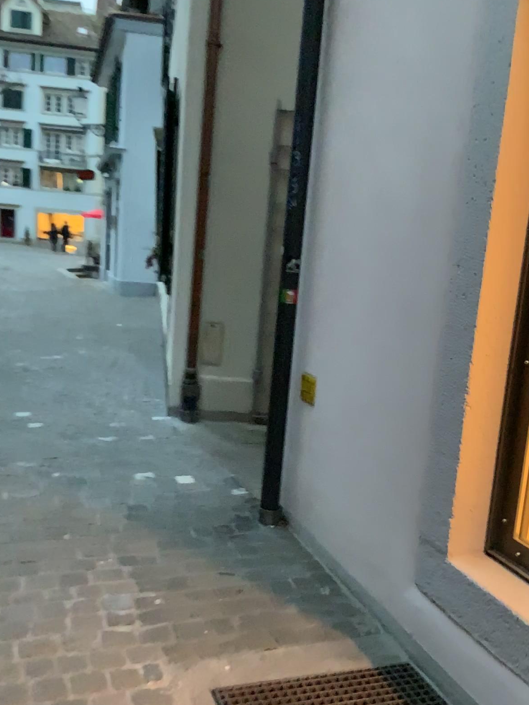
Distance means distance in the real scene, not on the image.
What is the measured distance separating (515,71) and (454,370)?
858mm

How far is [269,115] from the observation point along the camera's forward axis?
4.77m

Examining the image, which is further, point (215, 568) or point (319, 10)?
point (319, 10)

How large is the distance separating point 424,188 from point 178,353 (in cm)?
288

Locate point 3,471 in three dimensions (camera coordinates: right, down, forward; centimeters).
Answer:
(-137, 62, 371)

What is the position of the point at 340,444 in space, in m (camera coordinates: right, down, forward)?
(0.30, 0.37, 2.84)

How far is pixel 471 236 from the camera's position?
2.06 m

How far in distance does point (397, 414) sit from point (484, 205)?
77 centimetres

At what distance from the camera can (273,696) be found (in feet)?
6.62

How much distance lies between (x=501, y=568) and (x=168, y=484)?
2.01 meters

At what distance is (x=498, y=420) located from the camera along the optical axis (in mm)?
2145

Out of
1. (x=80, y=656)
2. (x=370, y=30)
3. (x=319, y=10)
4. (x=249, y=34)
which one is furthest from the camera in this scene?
(x=249, y=34)

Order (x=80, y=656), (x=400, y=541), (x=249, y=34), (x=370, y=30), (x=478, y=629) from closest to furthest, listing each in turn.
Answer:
(x=478, y=629)
(x=80, y=656)
(x=400, y=541)
(x=370, y=30)
(x=249, y=34)

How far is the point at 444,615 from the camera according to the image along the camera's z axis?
2139mm

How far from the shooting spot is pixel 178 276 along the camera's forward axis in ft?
15.9

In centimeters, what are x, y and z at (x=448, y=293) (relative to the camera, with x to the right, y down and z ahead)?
(56, -18, 218)

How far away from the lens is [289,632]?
2.38 metres

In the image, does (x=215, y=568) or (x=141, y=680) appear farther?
(x=215, y=568)

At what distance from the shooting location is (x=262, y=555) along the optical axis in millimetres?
2955

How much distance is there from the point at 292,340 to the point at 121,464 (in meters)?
1.35

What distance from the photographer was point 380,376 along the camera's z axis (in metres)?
2.55

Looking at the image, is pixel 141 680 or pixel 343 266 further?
pixel 343 266

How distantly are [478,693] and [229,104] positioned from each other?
389 cm
